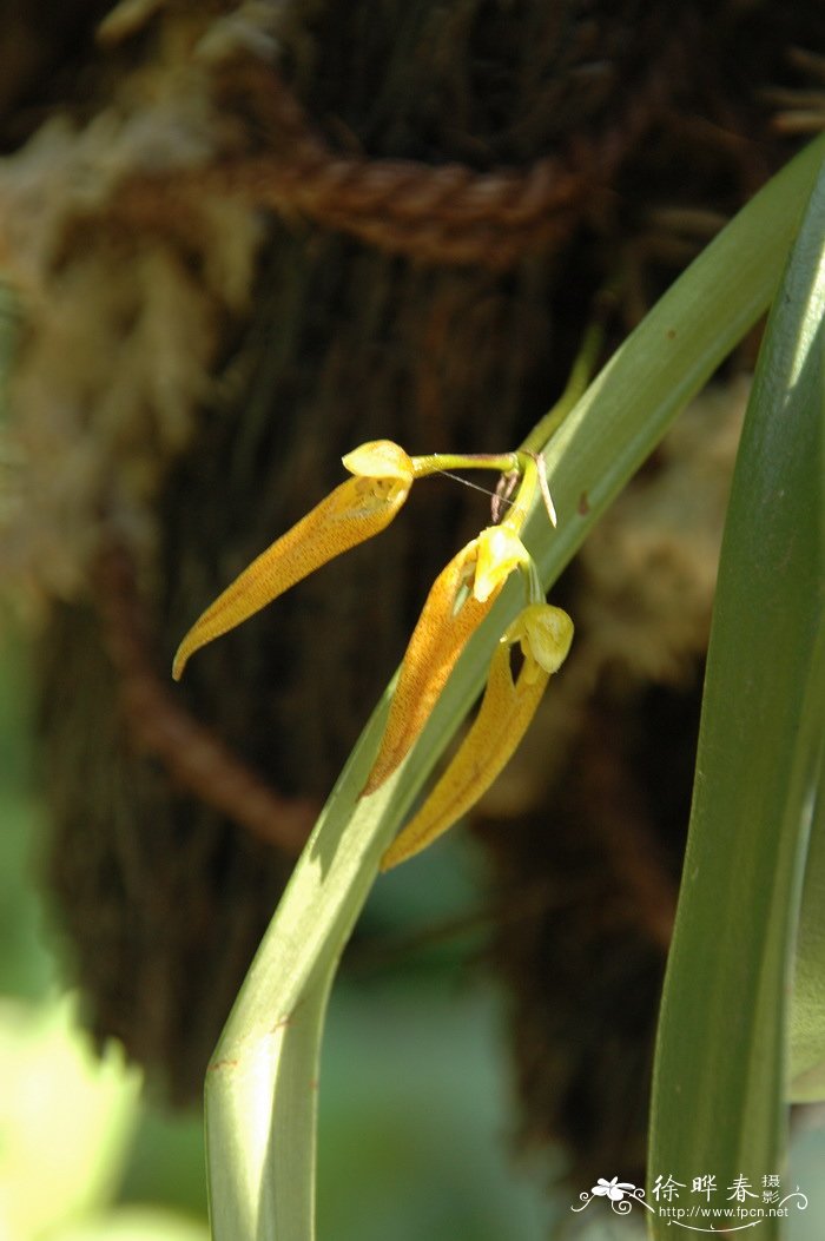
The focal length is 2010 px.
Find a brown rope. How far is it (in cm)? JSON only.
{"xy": [408, 187], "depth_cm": 34.0}
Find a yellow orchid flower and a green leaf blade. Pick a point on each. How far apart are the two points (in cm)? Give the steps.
Yellow orchid flower: at (493, 725), depth ≈ 27.1 cm
Green leaf blade: at (753, 770), depth ≈ 24.8 cm
Difference across the image ≈ 3.2 cm
Depth difference = 27.1 - 24.8 = 2.3 cm
Distance = sqrt(difference across the image^2 + depth difference^2) = sqrt(3.2^2 + 2.3^2) = 3.9 cm
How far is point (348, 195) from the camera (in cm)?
34.3
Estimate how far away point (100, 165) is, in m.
0.383
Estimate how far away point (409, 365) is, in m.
0.373
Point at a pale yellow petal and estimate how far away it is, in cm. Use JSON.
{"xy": [496, 560], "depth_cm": 25.3}
